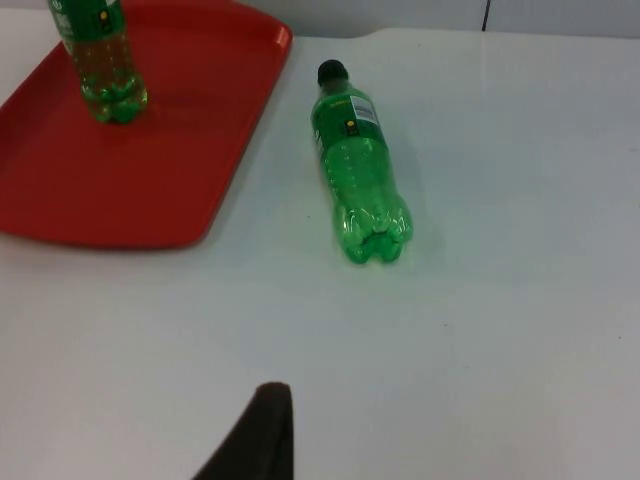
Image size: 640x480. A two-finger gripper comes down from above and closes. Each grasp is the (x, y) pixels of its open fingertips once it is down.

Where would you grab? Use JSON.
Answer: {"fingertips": [[311, 178], [401, 166]]}

